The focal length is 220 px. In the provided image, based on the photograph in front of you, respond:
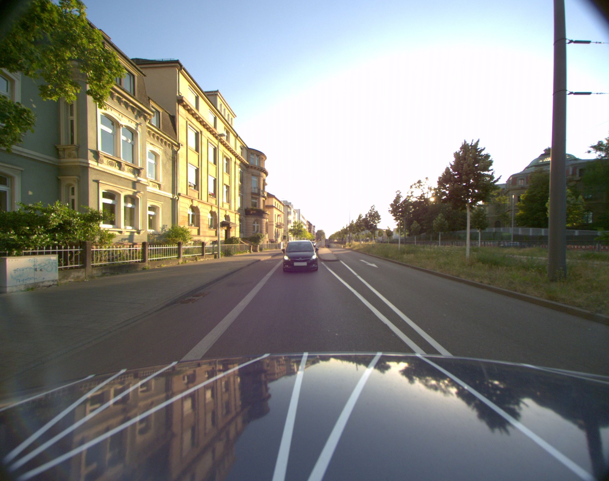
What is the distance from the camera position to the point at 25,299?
233 inches

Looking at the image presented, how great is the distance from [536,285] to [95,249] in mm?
16236

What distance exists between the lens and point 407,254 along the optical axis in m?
17.8

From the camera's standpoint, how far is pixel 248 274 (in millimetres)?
11439

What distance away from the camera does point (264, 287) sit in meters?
8.14

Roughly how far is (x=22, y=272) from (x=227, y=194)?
2377 centimetres

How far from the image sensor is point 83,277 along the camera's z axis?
794 centimetres

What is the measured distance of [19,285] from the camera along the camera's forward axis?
240 inches

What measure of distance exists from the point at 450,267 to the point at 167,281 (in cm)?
1267

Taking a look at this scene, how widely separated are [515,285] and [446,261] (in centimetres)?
723

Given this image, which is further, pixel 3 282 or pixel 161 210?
pixel 161 210

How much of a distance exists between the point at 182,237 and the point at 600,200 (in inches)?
3374

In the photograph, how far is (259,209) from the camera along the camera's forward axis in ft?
117

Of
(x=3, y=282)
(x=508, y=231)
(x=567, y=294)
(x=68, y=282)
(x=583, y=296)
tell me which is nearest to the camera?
(x=567, y=294)

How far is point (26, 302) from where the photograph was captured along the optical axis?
5649 millimetres

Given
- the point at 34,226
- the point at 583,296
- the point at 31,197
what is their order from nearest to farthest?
1. the point at 583,296
2. the point at 34,226
3. the point at 31,197

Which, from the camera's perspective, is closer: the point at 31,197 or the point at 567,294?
the point at 567,294

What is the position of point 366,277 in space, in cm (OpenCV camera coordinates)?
(272, 164, 947)

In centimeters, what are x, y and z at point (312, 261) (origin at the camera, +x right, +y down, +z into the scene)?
(44, 110, 1126)

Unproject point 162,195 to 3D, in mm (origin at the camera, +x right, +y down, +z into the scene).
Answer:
(-10829, -3446, 16812)

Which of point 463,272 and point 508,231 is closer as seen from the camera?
point 463,272

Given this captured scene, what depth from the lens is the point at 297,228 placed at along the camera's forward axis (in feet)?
187

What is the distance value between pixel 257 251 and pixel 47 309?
2359cm
